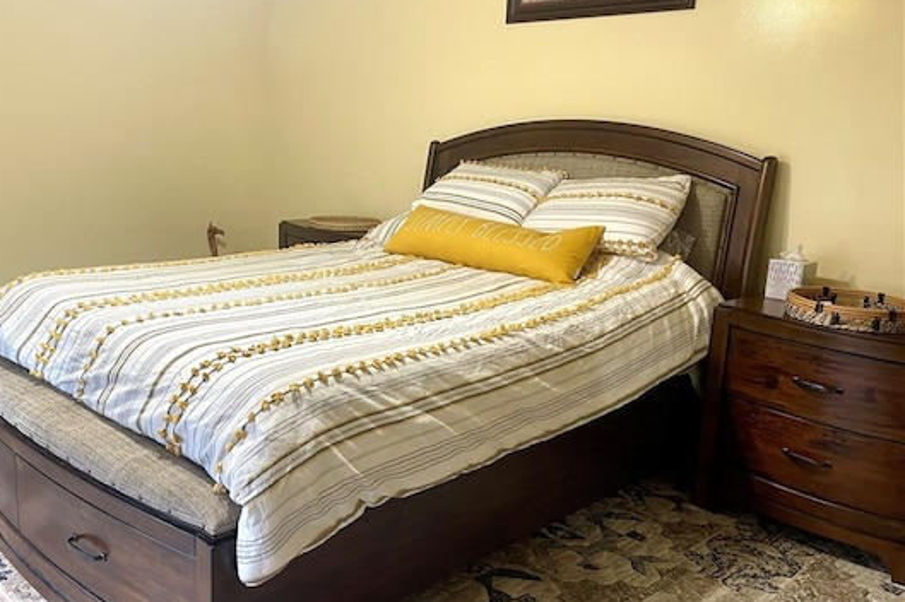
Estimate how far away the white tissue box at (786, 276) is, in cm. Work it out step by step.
Opposite edges: (765, 278), (815, 278)
True span ≈ 16.3 cm
Span in pixels = 815 - 765 = 50 px
Focal length ≈ 800 px
Depth = focal length · true span / span in pixels = 800 · 16.3 / 50 = 260.8 cm
